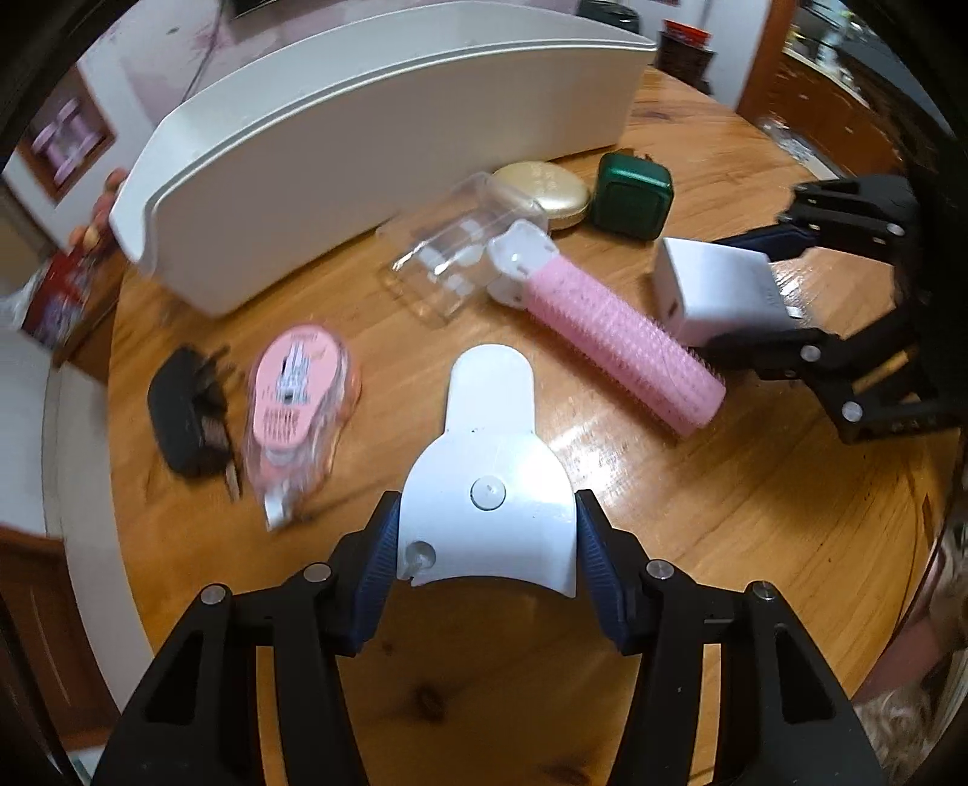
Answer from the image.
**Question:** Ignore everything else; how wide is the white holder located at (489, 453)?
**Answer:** My estimate is 1.9 inches.

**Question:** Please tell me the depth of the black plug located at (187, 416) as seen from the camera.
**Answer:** The camera is 4.6 inches from the black plug located at (187, 416).

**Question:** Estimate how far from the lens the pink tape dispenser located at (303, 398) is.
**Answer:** I'd estimate 4.9 inches.

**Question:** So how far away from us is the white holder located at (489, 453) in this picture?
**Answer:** 4.6 inches from the camera.

